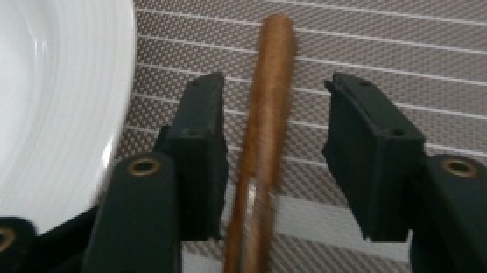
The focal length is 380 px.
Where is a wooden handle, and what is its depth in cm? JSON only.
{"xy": [251, 223], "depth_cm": 11.2}
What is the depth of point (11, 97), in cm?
14.0
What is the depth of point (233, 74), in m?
0.141
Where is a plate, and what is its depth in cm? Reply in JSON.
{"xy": [6, 44], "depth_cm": 15.1}
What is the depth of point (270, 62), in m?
0.132
